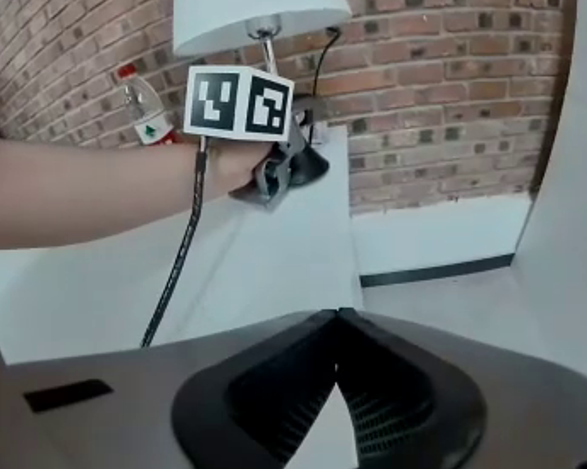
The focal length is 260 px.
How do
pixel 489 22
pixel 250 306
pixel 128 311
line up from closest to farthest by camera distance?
pixel 250 306, pixel 128 311, pixel 489 22

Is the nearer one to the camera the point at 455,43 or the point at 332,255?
the point at 332,255

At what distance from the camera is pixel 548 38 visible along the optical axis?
0.320 m

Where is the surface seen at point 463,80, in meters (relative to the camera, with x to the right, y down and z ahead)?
(0.409, -0.365, 0.465)

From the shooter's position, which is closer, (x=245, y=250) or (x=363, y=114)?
(x=245, y=250)

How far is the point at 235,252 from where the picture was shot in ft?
1.028

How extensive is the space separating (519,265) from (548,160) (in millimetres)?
430

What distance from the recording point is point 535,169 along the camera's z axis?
1.947 feet

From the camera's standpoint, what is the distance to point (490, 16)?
0.337 m

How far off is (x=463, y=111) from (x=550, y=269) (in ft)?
1.950

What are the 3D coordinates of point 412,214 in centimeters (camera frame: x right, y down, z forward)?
(39.3, -5.6, 79.5)

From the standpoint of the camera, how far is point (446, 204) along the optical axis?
749 millimetres

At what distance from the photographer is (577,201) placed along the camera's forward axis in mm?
426

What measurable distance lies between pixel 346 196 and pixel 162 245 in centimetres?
26.8

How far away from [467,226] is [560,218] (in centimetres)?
31.2

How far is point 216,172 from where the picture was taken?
0.890 feet

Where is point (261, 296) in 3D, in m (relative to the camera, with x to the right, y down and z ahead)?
(-0.032, 0.062, 0.261)

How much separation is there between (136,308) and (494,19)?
848 mm

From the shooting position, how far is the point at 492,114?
1.665 ft

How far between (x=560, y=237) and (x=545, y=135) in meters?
0.316

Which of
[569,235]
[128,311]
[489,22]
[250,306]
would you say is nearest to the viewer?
[250,306]

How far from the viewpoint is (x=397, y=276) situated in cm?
97.9

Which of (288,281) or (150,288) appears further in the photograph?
(150,288)
